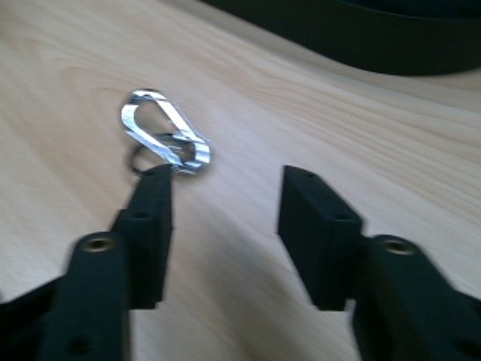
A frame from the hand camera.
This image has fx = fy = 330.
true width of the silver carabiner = 2.3 cm
